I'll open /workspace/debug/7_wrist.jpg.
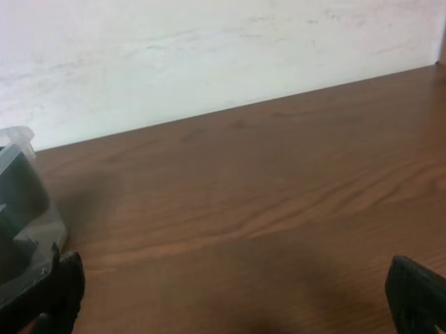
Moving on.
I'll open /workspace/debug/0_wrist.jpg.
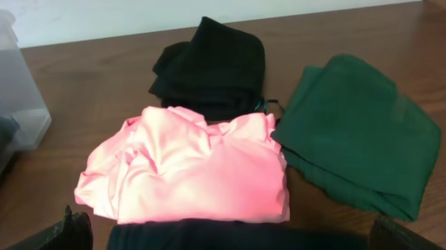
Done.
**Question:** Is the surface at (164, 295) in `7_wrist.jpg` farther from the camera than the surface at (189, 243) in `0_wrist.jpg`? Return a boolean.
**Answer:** True

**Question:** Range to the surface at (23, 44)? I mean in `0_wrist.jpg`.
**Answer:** Roughly 56.8 centimetres.

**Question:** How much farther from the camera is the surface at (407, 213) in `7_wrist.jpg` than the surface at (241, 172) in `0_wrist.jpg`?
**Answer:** 6.5 centimetres.

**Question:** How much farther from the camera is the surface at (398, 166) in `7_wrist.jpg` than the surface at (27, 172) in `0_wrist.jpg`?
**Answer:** 6.2 centimetres.

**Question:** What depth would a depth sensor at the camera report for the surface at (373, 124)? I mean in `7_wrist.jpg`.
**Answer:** Roughly 47.4 centimetres.

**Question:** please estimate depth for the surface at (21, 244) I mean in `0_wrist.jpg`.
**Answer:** Roughly 6.8 centimetres.

